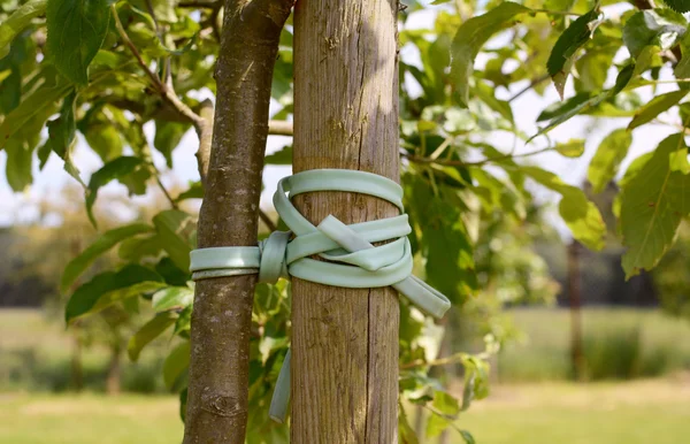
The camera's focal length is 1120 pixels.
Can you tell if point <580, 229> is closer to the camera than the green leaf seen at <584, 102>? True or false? false
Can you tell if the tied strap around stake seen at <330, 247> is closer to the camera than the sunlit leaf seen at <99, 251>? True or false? true
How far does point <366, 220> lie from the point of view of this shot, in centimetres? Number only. 70.8
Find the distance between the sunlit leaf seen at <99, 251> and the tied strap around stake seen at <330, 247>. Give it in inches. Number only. 12.6
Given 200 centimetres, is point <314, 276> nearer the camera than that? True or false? true
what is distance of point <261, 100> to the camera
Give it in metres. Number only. 0.734
